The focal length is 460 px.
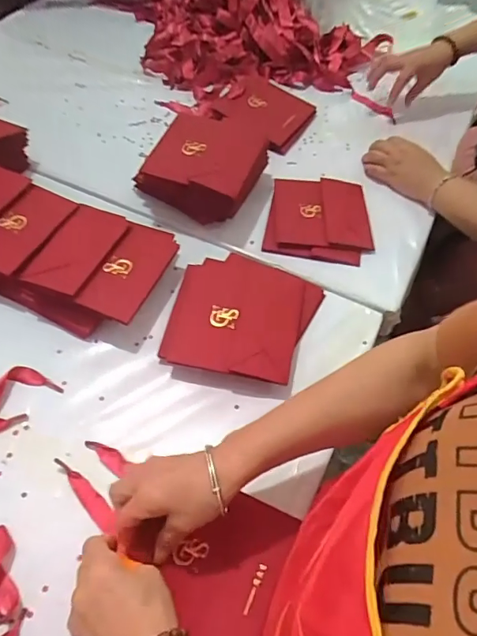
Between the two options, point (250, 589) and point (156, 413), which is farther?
point (156, 413)

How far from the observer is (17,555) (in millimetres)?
422

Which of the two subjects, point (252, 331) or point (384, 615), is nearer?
point (384, 615)

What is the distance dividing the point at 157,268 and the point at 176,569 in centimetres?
32.8

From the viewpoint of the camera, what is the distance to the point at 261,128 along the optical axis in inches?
30.87

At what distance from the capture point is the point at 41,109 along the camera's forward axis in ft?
2.666

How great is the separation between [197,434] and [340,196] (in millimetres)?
429

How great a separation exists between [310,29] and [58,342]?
30.94 inches

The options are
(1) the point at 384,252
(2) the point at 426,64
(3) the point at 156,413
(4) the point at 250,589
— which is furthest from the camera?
(2) the point at 426,64

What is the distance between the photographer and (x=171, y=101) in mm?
855

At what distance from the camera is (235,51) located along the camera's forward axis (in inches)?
34.61

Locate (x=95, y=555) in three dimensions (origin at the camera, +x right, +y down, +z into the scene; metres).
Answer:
(-0.109, 0.181, 0.352)

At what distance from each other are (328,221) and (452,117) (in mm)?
414

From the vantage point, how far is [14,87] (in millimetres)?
817

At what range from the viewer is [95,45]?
104.3 cm

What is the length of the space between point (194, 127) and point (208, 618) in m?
0.628

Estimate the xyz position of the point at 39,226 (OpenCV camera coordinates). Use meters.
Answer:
(-0.261, -0.120, 0.605)

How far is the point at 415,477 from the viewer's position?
203 mm

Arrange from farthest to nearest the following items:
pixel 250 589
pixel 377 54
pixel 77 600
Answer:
pixel 377 54 → pixel 250 589 → pixel 77 600

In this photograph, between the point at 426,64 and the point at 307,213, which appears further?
the point at 426,64

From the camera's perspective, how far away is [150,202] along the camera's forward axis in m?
0.683

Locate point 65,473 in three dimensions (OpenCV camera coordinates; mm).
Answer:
(-176, 158, 470)

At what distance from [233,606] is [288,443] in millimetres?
159
